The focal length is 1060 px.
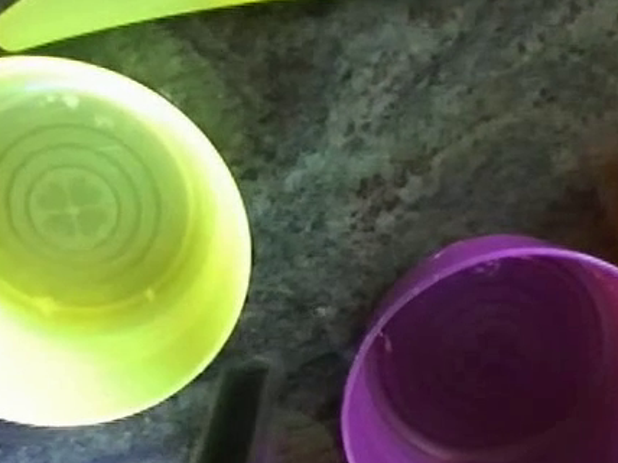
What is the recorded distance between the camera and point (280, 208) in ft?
1.22

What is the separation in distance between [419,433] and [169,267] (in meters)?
0.12

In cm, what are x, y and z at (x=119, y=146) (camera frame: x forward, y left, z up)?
(36.0, 6.3, 2.8)

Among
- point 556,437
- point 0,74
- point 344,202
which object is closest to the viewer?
point 0,74

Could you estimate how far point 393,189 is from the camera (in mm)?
373

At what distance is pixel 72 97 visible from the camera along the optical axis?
13.93 inches

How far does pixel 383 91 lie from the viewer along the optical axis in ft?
1.18

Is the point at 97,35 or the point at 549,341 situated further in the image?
the point at 549,341

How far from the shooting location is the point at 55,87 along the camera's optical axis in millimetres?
352

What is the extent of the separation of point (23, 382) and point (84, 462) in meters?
0.07

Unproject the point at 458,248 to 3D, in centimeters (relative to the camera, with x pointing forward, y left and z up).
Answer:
(36.9, -5.2, -0.6)

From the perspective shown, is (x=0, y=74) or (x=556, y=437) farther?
(x=556, y=437)

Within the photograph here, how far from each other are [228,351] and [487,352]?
9.7 centimetres

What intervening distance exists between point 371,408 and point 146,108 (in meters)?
0.14

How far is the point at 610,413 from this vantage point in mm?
391

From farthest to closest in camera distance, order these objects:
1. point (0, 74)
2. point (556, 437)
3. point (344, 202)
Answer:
1. point (556, 437)
2. point (344, 202)
3. point (0, 74)

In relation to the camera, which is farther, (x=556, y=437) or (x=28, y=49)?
(x=556, y=437)

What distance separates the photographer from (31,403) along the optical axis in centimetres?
34.7

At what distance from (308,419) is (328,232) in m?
0.08

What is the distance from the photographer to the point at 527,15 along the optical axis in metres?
0.35

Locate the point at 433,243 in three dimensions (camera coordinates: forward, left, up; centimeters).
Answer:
(38.2, -4.5, -0.4)

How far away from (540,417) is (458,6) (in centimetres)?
16.1

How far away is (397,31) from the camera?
1.161 ft
